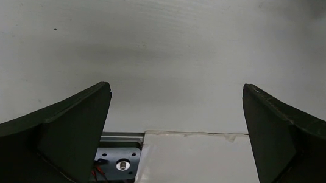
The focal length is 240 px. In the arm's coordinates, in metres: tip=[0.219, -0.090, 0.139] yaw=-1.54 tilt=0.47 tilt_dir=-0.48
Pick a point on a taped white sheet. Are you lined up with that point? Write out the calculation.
Taped white sheet: pixel (194, 169)
Going straight down, the gripper lands at: (151, 23)
Offset right in the image ≈ 0.055 m
Offset up in the image ≈ -0.255 m
Image right, in the arm's axes = (cos(yaw), sin(yaw)) = (cos(-1.54), sin(-1.54)) = (0.031, -1.000)
Image up, in the arm's axes = (-sin(yaw), cos(yaw)) = (1.000, 0.031)
Move = offset right · image right + offset up · image up = 0.055 · (0.031, -1.000) + (-0.255) · (1.000, 0.031) = (-0.253, -0.063) m
New position = tip + move = (0.219, -0.090) + (-0.253, -0.063) = (-0.034, -0.153) m
Distance to move = √((-0.253)² + (-0.063)²) = 0.261 m
Lined up (within 0.02 m)? 0.261 ≥ 0.02, so no
